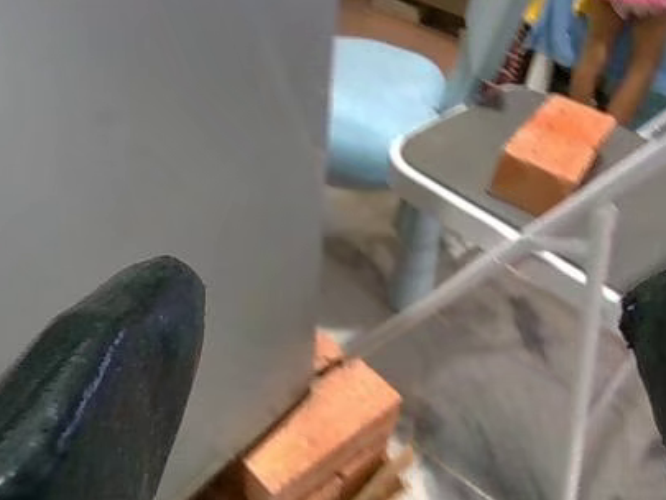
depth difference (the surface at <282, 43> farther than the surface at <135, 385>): 423 millimeters
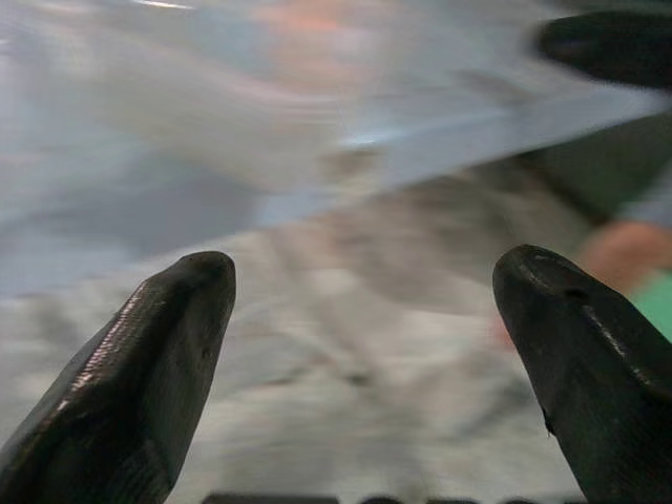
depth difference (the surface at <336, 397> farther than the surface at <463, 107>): 650 millimeters
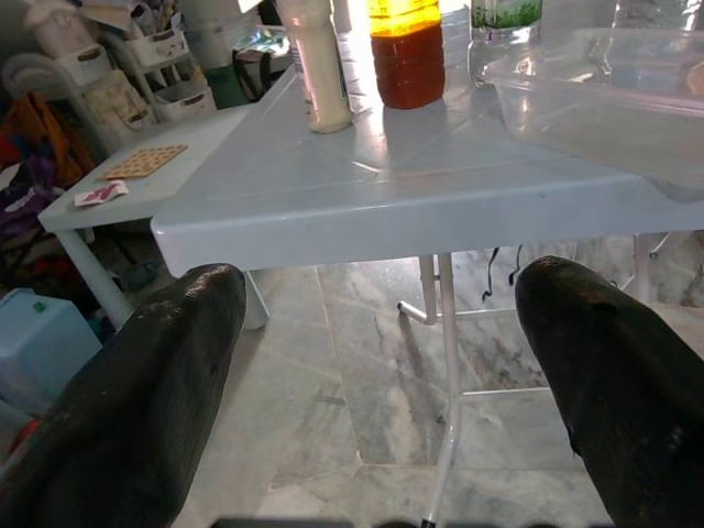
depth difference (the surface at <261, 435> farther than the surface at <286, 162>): 670 millimeters
